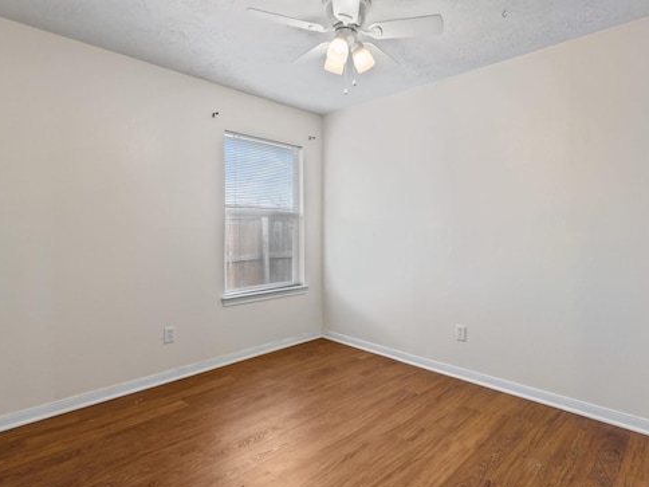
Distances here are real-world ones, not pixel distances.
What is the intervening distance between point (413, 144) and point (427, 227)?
750 millimetres

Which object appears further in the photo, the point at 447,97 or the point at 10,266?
the point at 447,97

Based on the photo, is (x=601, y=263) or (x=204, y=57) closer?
(x=601, y=263)

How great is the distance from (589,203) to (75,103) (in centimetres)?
345

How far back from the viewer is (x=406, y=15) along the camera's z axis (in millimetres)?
2105

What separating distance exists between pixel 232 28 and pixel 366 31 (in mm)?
869

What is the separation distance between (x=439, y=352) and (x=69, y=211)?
9.73 ft

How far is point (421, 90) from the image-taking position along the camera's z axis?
10.3 feet

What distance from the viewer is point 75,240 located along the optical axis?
261cm

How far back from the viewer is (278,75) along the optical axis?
3.03 m

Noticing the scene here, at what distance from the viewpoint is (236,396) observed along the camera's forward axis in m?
2.70

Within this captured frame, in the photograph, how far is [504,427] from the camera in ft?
7.05

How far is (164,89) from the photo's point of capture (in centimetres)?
299

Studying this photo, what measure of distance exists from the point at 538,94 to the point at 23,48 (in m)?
3.33

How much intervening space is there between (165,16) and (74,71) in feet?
2.70

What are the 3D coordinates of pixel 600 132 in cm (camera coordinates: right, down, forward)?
(175, -70, 220)

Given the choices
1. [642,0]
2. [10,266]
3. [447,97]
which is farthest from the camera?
[447,97]

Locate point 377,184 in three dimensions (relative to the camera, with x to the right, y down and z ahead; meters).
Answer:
(0.53, -0.57, 3.53)

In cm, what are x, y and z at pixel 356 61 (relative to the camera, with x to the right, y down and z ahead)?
(21, -112, 228)

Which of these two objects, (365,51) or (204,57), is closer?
(365,51)

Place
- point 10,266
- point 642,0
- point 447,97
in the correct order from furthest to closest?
point 447,97 > point 10,266 > point 642,0

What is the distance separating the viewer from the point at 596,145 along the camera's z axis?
222 cm

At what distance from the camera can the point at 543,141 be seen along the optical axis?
8.05 ft
